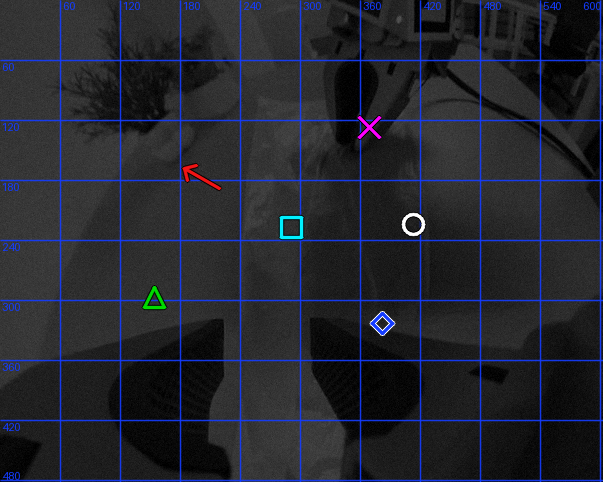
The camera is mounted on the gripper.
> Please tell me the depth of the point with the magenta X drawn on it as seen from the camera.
~0.18 metres
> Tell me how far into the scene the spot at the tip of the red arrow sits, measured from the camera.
~0.32 metres
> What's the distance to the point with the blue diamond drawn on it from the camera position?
~0.14 metres
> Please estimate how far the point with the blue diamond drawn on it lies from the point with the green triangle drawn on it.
~0.25 metres
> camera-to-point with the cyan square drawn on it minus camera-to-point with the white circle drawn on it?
~0.03 metres
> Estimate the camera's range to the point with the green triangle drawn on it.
~0.21 metres
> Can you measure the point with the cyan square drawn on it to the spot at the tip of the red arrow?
~0.28 metres
